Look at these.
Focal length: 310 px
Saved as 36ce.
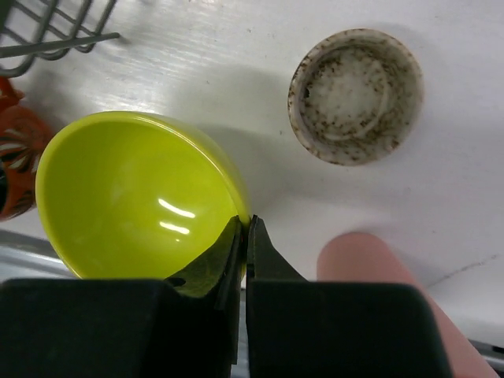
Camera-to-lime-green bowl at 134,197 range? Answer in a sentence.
The distance from the camera to the lime-green bowl at 134,197 comes out to 18.5 cm.
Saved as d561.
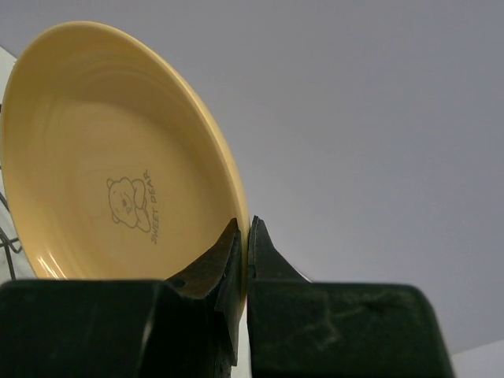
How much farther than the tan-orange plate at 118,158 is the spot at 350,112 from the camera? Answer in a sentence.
The spot at 350,112 is farther from the camera than the tan-orange plate at 118,158 by 21.8 cm.
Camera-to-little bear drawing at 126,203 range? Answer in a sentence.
From the viewpoint of this photo, the little bear drawing at 126,203 is 19.2 cm away.
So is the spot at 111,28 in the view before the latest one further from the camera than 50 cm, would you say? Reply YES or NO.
NO
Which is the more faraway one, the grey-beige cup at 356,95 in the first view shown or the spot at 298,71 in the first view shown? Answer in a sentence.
Looking at the grey-beige cup at 356,95 in the first view shown and the spot at 298,71 in the first view shown, the one further back is the grey-beige cup at 356,95 in the first view shown.
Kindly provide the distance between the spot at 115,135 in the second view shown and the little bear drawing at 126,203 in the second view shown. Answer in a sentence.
From the spot at 115,135 in the second view shown to the little bear drawing at 126,203 in the second view shown it is 4.2 cm.
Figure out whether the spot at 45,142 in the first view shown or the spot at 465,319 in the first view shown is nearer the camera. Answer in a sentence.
Between the spot at 465,319 in the first view shown and the spot at 45,142 in the first view shown, the lens is nearest to the spot at 45,142 in the first view shown.
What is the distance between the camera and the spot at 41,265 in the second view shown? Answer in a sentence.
The camera sees the spot at 41,265 in the second view shown at a depth of 21.6 cm.
